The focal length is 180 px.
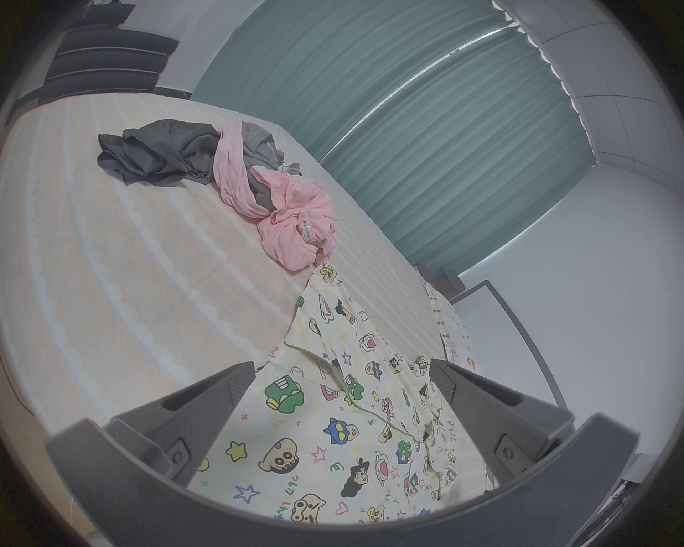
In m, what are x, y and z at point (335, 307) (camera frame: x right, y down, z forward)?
(-0.011, 0.070, 0.374)

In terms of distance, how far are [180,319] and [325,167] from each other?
1.525m

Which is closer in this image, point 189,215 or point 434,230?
point 189,215

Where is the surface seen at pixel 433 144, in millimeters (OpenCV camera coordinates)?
(715, -996, 1145)

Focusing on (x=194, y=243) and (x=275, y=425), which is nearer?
(x=275, y=425)

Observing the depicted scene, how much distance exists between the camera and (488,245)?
146.2 cm

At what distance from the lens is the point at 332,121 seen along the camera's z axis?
1183mm

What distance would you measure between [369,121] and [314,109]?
44.4 centimetres

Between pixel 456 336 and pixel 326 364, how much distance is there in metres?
0.845

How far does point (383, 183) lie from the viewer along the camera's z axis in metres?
1.378

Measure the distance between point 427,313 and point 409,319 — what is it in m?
0.313

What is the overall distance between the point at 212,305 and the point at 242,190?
8.50 inches

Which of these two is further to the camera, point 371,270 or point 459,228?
point 459,228

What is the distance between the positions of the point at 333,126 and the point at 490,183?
1.368 metres

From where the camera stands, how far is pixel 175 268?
186 millimetres

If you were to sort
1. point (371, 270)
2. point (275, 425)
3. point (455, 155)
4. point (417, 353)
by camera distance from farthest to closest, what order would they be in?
point (455, 155), point (371, 270), point (417, 353), point (275, 425)

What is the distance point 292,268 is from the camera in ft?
1.099

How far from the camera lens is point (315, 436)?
0.620 ft

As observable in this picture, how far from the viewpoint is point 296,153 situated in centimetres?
89.8

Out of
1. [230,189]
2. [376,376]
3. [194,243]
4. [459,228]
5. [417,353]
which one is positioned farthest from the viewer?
[459,228]

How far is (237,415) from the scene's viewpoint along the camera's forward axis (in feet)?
0.484

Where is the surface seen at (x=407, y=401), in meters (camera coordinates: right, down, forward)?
(0.152, 0.292, 0.355)

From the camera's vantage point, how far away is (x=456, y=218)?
1409 millimetres
